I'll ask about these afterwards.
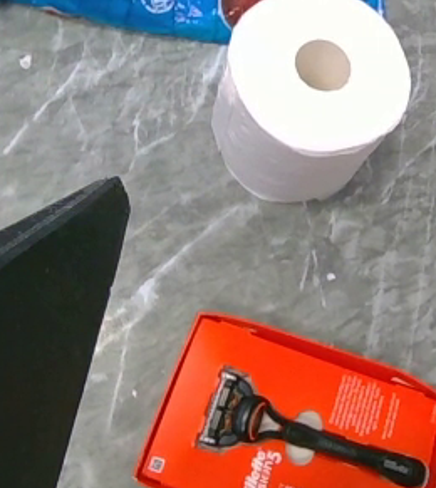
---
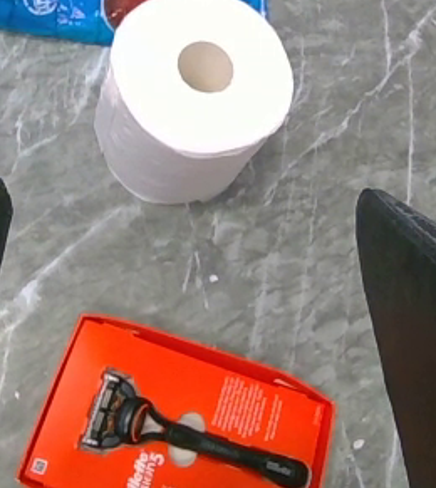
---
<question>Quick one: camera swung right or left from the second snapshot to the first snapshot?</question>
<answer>left</answer>
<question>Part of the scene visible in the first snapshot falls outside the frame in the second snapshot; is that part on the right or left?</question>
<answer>left</answer>
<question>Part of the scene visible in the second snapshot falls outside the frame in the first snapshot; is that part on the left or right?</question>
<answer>right</answer>
